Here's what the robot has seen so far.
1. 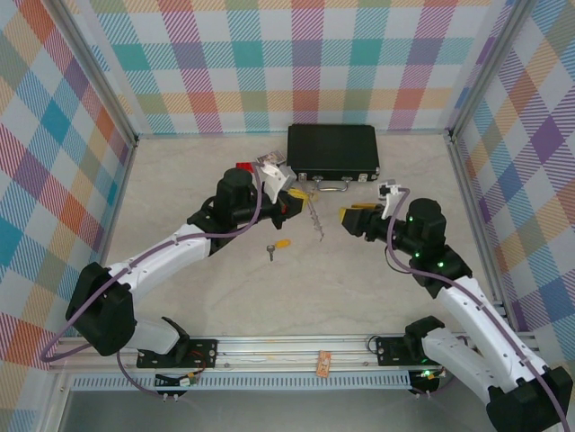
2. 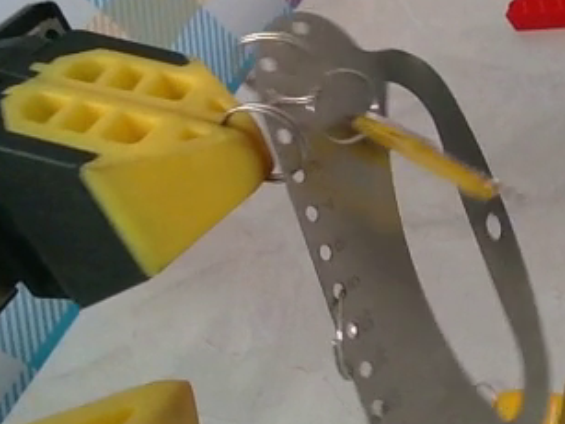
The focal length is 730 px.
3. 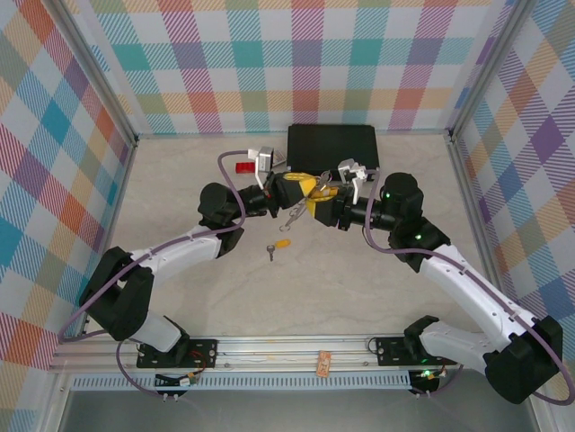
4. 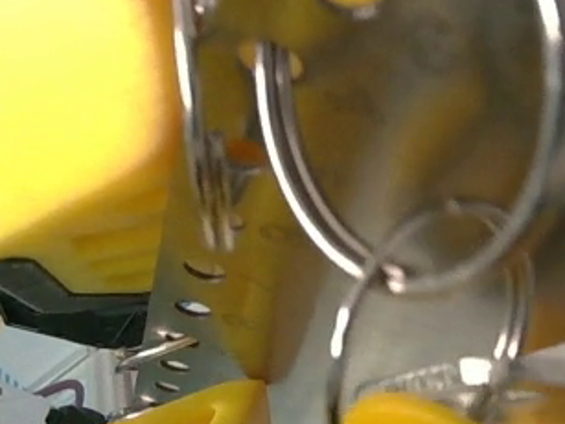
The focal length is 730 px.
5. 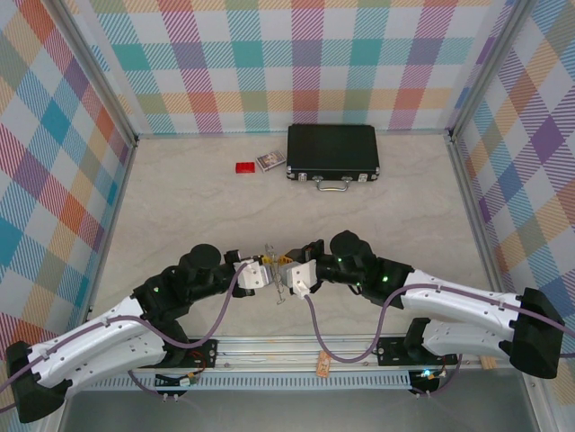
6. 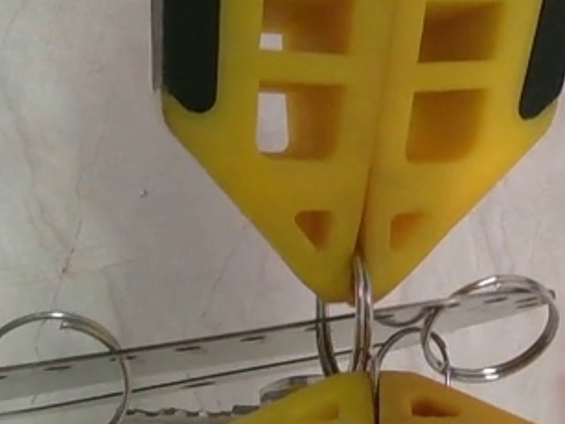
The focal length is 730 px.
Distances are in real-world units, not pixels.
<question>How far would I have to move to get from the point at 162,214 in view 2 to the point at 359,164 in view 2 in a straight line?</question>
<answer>I'd say 50 mm.</answer>
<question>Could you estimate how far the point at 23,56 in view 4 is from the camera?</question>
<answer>Around 64 mm.</answer>
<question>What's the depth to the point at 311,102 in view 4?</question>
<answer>It's about 56 mm away.</answer>
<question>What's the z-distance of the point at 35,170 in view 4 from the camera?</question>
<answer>About 65 mm from the camera.</answer>
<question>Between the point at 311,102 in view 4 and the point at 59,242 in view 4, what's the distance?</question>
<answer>Roughly 29 mm.</answer>
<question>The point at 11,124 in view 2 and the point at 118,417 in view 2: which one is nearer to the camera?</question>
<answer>The closer one is the point at 118,417 in view 2.</answer>
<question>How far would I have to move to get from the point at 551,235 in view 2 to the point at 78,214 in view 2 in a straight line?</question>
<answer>roughly 323 mm</answer>
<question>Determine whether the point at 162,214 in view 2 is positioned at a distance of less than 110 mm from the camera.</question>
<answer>no</answer>
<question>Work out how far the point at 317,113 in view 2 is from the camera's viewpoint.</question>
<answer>180 mm.</answer>
